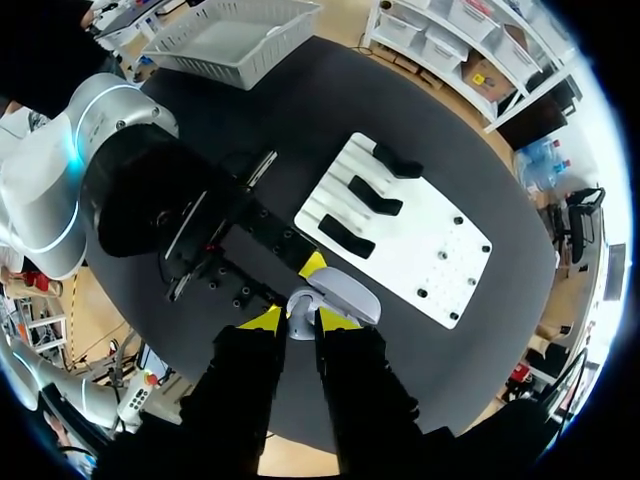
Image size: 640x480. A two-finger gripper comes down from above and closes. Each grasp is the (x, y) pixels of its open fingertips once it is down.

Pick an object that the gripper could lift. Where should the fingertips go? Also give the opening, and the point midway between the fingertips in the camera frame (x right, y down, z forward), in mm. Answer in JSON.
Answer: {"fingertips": [[333, 252], [352, 222]], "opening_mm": 43, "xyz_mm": [42, 5, 251]}

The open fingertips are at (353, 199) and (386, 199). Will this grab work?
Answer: No

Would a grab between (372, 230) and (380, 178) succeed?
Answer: Yes

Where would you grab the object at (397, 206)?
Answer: [[361, 213], [378, 186]]

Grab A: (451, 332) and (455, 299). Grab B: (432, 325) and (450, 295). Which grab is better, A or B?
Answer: A

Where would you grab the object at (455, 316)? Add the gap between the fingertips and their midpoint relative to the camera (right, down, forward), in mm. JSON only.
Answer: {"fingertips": [[448, 325], [458, 306]], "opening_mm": 33, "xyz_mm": [223, 126, 248]}

